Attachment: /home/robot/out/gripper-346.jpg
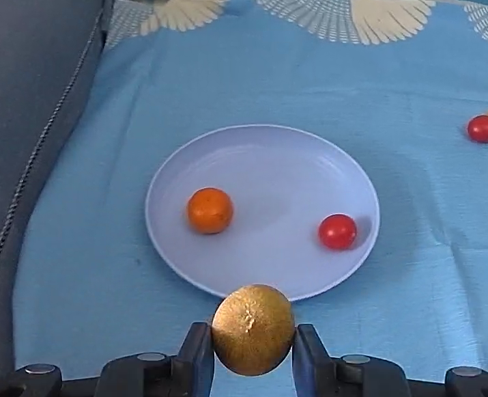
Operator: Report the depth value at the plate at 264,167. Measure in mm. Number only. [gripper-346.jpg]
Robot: 476
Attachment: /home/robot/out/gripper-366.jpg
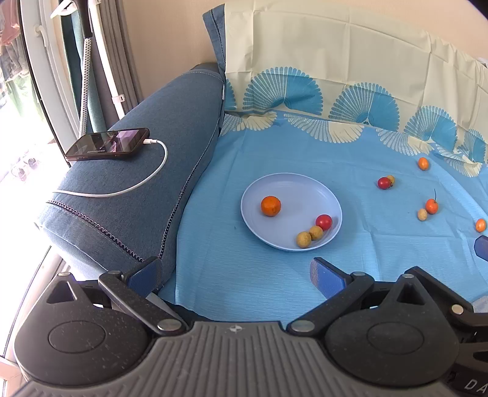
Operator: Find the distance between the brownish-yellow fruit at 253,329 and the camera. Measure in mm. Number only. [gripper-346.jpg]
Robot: 137
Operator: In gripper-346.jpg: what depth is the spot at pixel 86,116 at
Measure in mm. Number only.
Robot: 538
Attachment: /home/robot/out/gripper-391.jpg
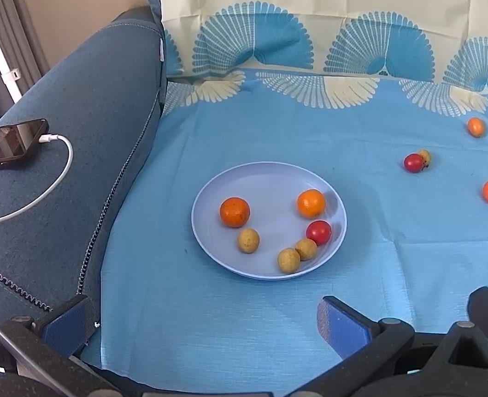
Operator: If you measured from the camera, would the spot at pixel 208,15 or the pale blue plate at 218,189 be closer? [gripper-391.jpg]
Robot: pale blue plate at 218,189
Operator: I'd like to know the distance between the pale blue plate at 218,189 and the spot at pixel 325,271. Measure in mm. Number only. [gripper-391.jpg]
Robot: 186
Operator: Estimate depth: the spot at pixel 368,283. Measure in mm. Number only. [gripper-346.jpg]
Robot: 402
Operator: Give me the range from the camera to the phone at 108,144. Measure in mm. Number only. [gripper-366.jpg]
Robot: 334
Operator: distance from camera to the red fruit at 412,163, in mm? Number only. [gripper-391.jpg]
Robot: 506
